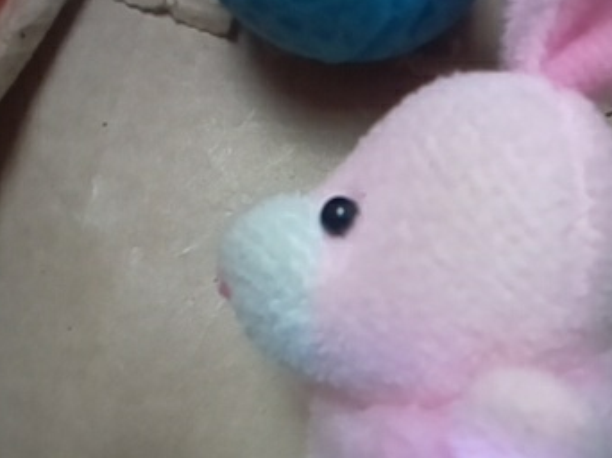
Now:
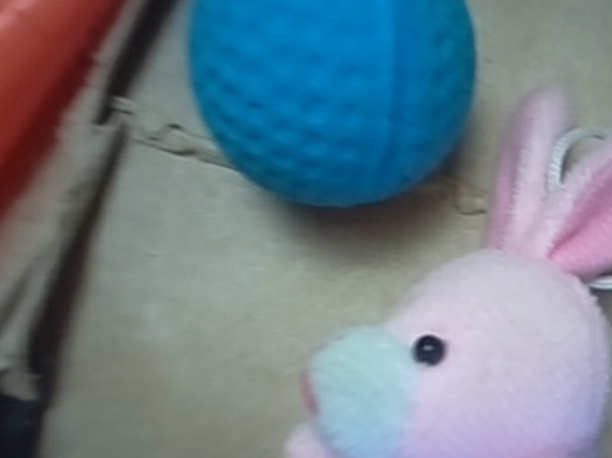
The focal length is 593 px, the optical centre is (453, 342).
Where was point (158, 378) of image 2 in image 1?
[99, 271]
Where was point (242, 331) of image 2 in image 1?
[210, 220]
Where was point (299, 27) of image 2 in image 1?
out of view
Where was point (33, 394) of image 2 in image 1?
out of view
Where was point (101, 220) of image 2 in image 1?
[48, 81]
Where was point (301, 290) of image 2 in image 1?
[287, 176]
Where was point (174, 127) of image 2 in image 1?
out of view
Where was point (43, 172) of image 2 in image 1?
out of view
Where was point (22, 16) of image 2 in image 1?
out of view
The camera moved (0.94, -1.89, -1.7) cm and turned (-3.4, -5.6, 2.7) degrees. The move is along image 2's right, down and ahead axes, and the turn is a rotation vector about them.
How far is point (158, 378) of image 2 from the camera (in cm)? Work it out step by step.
In image 1: (99, 271)
Lens distortion: too large to triangulate
Depth by eye ≈ 10.1 cm
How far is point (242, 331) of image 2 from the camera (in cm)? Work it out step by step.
In image 1: (210, 220)
Lens distortion: small
Without the rotation = (210, 220) rotated by (3.4, 5.6, -2.7) degrees = (266, 198)
Parallax in y = 198 - 331 = -133 px
Pixels from centre = 198 - 342 = -144 px
Depth = (focal length · move down - pixels from centre · move ahead) / parallax = (593 · (-1.89) - (-144) · (-1.7)) / (-133) = (-1120.77 - 244.8) / (-133) = -1365.57 / (-133) = 10.3 cm
